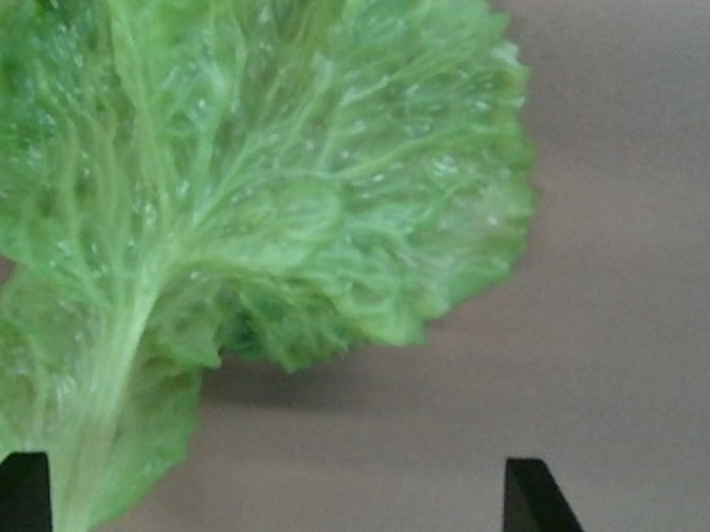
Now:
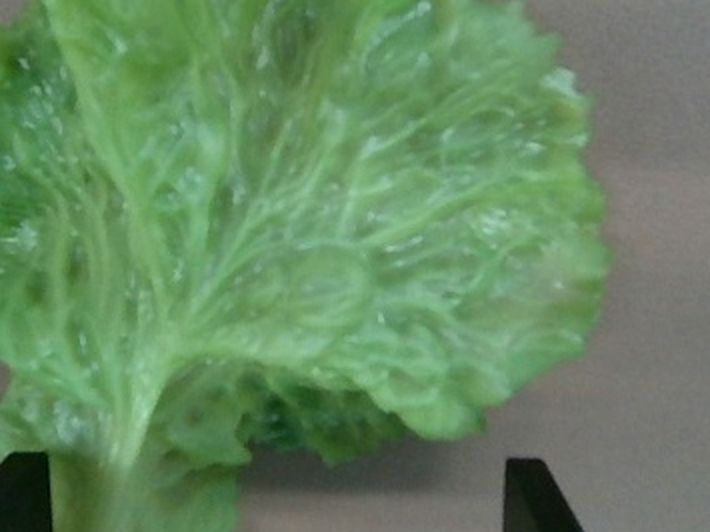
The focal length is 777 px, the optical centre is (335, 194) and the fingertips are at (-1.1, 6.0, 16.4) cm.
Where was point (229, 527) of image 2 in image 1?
[189, 431]
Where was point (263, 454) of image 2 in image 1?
[231, 361]
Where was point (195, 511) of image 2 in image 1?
[165, 414]
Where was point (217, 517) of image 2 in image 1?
[181, 421]
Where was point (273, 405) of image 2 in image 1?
[243, 318]
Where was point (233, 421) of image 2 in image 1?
[211, 329]
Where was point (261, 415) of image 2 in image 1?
[232, 327]
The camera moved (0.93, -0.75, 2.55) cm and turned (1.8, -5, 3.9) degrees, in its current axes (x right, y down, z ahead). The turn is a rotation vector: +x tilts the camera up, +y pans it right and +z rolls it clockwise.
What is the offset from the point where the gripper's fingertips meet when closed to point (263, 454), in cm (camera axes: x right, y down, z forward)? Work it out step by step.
Same point in image 1: (231, 361)
Lens distortion: small
With the camera's turn undone = (231, 361) rotated by (-1.8, 5, -3.9) degrees = (311, 390)
Shift in y = 390 - 454 = -64 px
Pixels from centre = 390 - 194 = 196 px
Depth = (focal length * move down - pixels from centre * move ahead) / shift = (777 * (-0.75) - 196 * 2.55) / (-64) = (-582.75 - 499.8) / (-64) = -1082.55 / (-64) = 16.9 cm
Right of the camera = (x - centre x) * depth / focal length = (263 - 335) * 16.9 / 777 = -1.6 cm
Down from the camera = (y - centre y) * depth / focal length = (454 - 194) * 16.9 / 777 = 5.7 cm
Offset = (right, down, depth) - fingertips = (-1.6, 5.7, 16.9) - (-1.1, 6.0, 16.4) = (-0.5, -0.3, 0.5) cm
Between the fingers? maybe
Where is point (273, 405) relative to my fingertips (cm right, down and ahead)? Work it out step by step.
Same point in image 1: (243, 318)
Lens distortion: small
With the camera's turn undone = (243, 318) rotated by (-1.8, 5, -3.9) degrees = (320, 346)
Shift in y = 346 - 405 = -59 px
Pixels from centre = 346 - 194 = 152 px
Depth = (focal length * move down - pixels from centre * move ahead) / shift = (777 * (-0.75) - 152 * 2.55) / (-59) = (-582.75 - 387.6) / (-59) = -970.35 / (-59) = 16.4 cm
Right of the camera = (x - centre x) * depth / focal length = (273 - 335) * 16.4 / 777 = -1.3 cm
Down from the camera = (y - centre y) * depth / focal length = (405 - 194) * 16.4 / 777 = 4.5 cm
Offset = (right, down, depth) - fingertips = (-1.3, 4.5, 16.4) - (-1.1, 6.0, 16.4) = (-0.2, -1.5, 0.0) cm
Between the fingers? maybe
